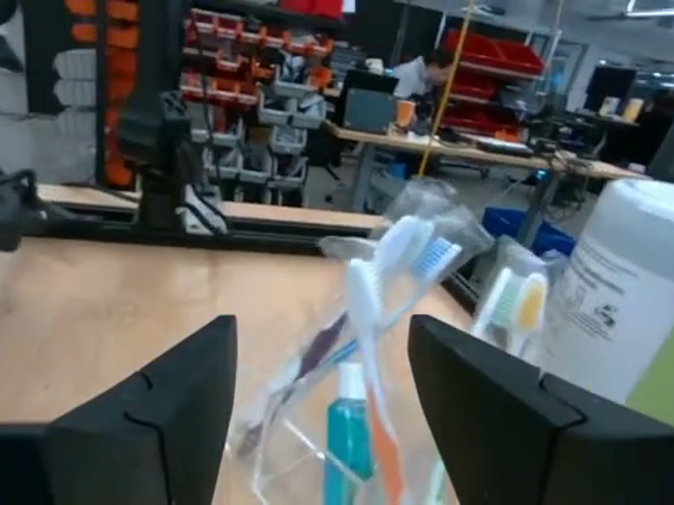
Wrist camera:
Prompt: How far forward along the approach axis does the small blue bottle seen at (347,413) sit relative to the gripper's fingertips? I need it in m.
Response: About 0.114 m along the axis.

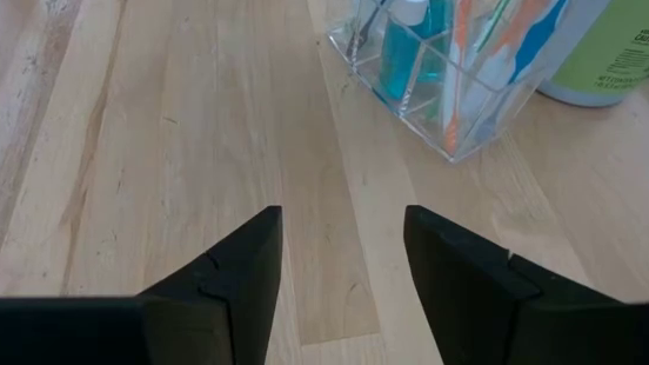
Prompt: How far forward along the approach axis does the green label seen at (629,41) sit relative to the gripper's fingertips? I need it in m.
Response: About 0.181 m along the axis.

